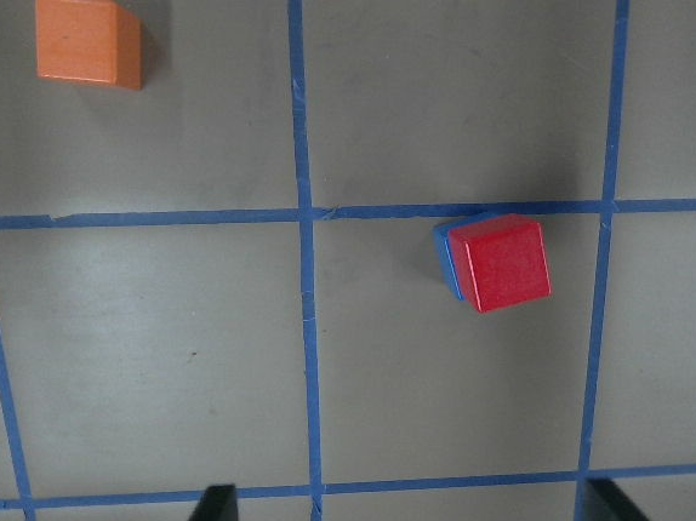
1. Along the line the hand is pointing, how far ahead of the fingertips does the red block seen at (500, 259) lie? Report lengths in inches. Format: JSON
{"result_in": 7.8}
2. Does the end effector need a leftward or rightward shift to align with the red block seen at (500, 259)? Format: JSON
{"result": "right"}
